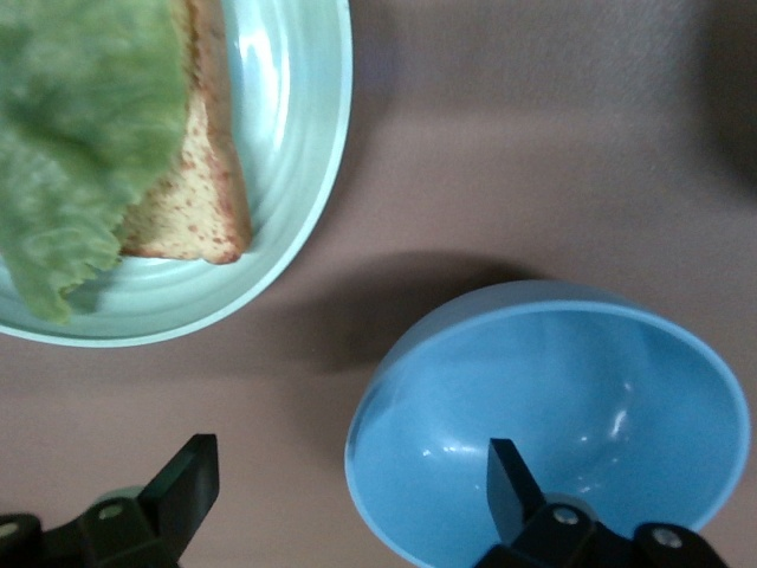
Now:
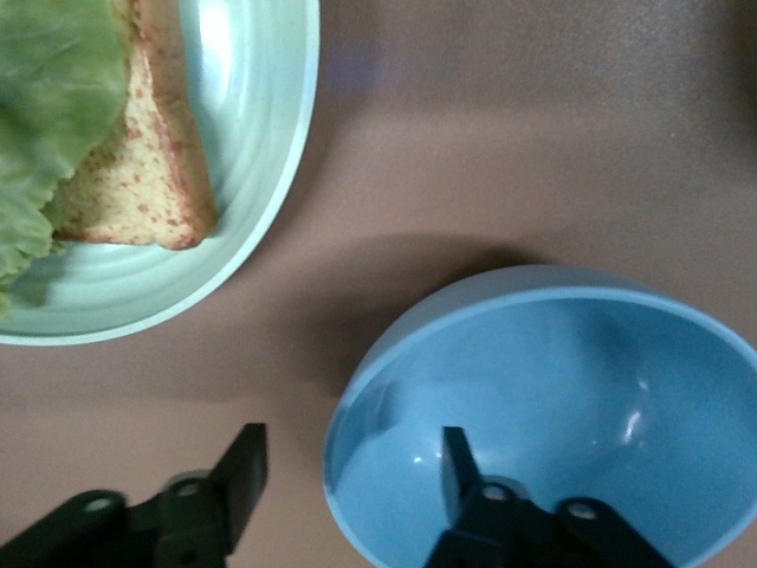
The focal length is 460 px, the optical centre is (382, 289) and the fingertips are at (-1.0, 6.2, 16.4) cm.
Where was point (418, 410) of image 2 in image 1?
[427, 409]
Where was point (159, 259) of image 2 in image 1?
[200, 271]
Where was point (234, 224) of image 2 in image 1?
[269, 241]
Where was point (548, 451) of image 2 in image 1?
[543, 447]
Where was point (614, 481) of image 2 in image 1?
[603, 473]
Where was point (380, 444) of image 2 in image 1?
[394, 437]
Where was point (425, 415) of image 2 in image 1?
[433, 414]
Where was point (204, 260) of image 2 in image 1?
[241, 273]
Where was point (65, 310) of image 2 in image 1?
[115, 316]
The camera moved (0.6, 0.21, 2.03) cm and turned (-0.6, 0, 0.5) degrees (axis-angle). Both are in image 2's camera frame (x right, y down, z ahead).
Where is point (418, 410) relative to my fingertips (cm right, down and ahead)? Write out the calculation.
Same point in image 1: (427, 409)
Lens distortion: small
Corrected for the turn = (427, 409) rotated by (0.6, 0, -0.5) degrees = (428, 403)
Shift in x = 428 - 418 = 10 px
Pixels from centre = 428 - 382 = 46 px
Depth = (focal length · move right - pixels from centre · move ahead) / shift = (460 · 0.6 - 46 · 2.03) / 10 = (276 - 93.38) / 10 = 182.62 / 10 = 18.3 cm
Right of the camera = (x - centre x) · depth / focal length = (418 - 382) · 18.3 / 460 = 1.4 cm
Down from the camera = (y - centre y) · depth / focal length = (410 - 289) · 18.3 / 460 = 4.8 cm
From the fingertips = (right, down, depth) - fingertips = (1.4, 4.8, 18.3) - (-1.0, 6.2, 16.4) = (2.4, -1.4, 1.9) cm
Is that point where the fingertips would close? no
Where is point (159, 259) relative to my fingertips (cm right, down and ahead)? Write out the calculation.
Same point in image 1: (200, 271)
Lens distortion: small
Corrected for the turn = (200, 271) rotated by (0.6, 0, -0.5) degrees = (200, 268)
Shift in x = 200 - 159 = 41 px
Pixels from centre = 200 - 382 = -182 px
Depth = (focal length · move right - pixels from centre · move ahead) / shift = (460 · 0.6 - (-182) · 2.03) / 41 = (276 - (-369.46)) / 41 = 645.46 / 41 = 15.7 cm
Right of the camera = (x - centre x) · depth / focal length = (159 - 382) · 15.7 / 460 = -7.6 cm
Down from the camera = (y - centre y) · depth / focal length = (259 - 289) · 15.7 / 460 = -1.0 cm
From the fingertips = (right, down, depth) - fingertips = (-7.6, -1.0, 15.7) - (-1.0, 6.2, 16.4) = (-6.6, -7.2, -0.7) cm
Is that point where the fingertips would close? no
